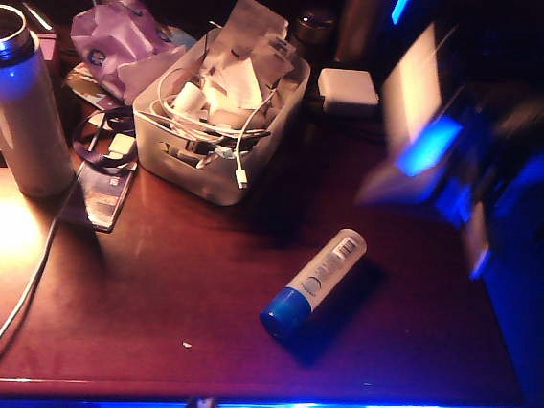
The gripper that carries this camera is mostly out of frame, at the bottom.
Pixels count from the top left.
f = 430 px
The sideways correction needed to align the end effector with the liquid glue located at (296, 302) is 0.057m to the right.
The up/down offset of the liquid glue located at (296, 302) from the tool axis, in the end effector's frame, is 0.194m down.
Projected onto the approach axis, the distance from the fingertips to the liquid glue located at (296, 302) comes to 0.282m.
